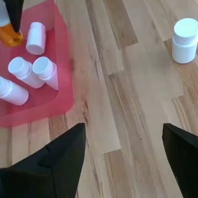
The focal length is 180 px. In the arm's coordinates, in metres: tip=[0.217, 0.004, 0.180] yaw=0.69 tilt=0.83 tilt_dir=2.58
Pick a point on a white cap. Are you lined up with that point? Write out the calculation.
White cap: pixel (2, 25)
Spot straight below the gripper: (157, 158)
Error right in the picture ≈ -0.200 m
Error up in the picture ≈ 0.188 m
Picture right, in the arm's axes = (cos(yaw), sin(yaw)) = (cos(0.69), sin(0.69)) = (0.771, 0.637)
Picture up, in the arm's axes = (-sin(yaw), cos(yaw)) = (-0.637, 0.771)
Move = error right * picture right + error up * picture up = -0.200 * (0.771, 0.637) + 0.188 * (-0.637, 0.771) = (-0.274, 0.018) m
Goal = tip + move = (0.217, 0.004) + (-0.274, 0.018) = (-0.057, 0.022) m
Distance to move = sqrt((-0.274)^2 + 0.018^2) = 0.275 m
Lined up (within 0.02 m)? 0.275 >= 0.02, so no
